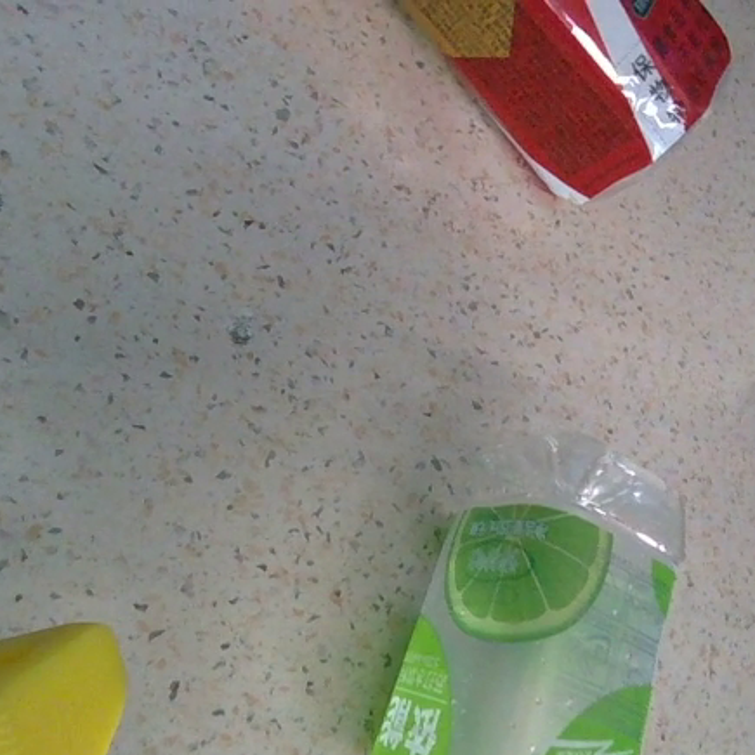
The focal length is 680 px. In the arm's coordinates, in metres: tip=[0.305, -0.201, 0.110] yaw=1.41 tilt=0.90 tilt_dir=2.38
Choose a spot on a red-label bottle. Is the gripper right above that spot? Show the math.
Red-label bottle: at (585, 80)
Where the gripper would land: (231, 622)
Error right in the picture: about 0.081 m
Error up in the picture: about 0.163 m
Picture right, in the arm's axes = (cos(yaw), sin(yaw)) = (cos(1.41), sin(1.41)) = (0.160, 0.987)
Picture up, in the arm's axes = (-sin(yaw), cos(yaw)) = (-0.987, 0.160)
Move = error right * picture right + error up * picture up = 0.081 * (0.160, 0.987) + 0.163 * (-0.987, 0.160) = (-0.148, 0.106) m
New position = tip + move = (0.305, -0.201) + (-0.148, 0.106) = (0.157, -0.095) m
Length of the move = sqrt((-0.148)^2 + 0.106^2) = 0.182 m
Lined up (within 0.02 m)? 0.182 >= 0.02, so no
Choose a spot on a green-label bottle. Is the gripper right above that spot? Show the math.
Green-label bottle: at (540, 677)
Where the gripper would land: (231, 622)
Error right in the picture: about 0.055 m
Error up in the picture: about -0.011 m
Picture right, in the arm's axes = (cos(yaw), sin(yaw)) = (cos(1.41), sin(1.41)) = (0.160, 0.987)
Picture up, in the arm's axes = (-sin(yaw), cos(yaw)) = (-0.987, 0.160)
Move = error right * picture right + error up * picture up = 0.055 * (0.160, 0.987) + (-0.011) * (-0.987, 0.160) = (0.020, 0.053) m
New position = tip + move = (0.305, -0.201) + (0.020, 0.053) = (0.325, -0.148) m
Length of the move = sqrt(0.020^2 + 0.053^2) = 0.057 m
Lined up (within 0.02 m)? 0.057 >= 0.02, so no
